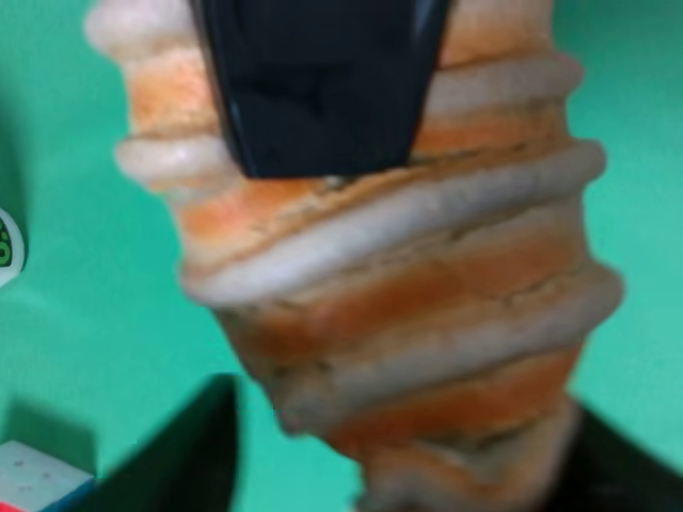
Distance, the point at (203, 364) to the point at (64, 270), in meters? about 0.096 meters
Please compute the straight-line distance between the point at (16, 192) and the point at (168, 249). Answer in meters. about 0.095 meters
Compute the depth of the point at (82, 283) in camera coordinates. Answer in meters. about 0.369 meters
